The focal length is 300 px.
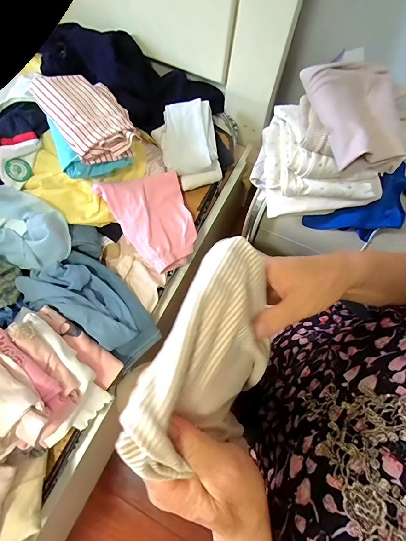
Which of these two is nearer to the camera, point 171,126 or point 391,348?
point 391,348

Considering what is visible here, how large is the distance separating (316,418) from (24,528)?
540 mm

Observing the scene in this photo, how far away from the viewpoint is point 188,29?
2.440ft

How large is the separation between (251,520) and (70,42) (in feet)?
2.941

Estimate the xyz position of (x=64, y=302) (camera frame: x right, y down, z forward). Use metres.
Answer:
(-0.268, 0.061, 0.575)

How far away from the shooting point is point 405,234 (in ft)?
2.117

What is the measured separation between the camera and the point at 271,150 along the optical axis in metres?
0.601

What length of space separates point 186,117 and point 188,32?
25.0 cm

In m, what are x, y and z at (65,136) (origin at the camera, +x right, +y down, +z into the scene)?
(-0.261, -0.254, 0.563)

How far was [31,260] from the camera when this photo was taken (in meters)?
0.619

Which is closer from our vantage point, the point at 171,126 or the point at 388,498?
the point at 388,498

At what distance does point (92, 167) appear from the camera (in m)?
0.593

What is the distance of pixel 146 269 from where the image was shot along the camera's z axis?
66.4cm

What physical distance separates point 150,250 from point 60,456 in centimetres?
43.9

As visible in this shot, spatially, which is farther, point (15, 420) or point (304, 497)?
point (15, 420)

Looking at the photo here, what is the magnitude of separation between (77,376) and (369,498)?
0.463 metres

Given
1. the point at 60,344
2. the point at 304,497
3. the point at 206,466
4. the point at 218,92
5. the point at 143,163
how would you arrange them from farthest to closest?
1. the point at 218,92
2. the point at 143,163
3. the point at 60,344
4. the point at 304,497
5. the point at 206,466

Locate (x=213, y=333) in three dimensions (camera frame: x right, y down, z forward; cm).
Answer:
(0.7, 4.4, 20.7)

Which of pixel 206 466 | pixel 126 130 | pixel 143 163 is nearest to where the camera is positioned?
pixel 206 466

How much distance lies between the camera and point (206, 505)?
18.5cm

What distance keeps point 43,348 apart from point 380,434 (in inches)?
19.67

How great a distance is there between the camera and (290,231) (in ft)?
2.341

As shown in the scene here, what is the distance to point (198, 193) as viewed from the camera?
28.75 inches
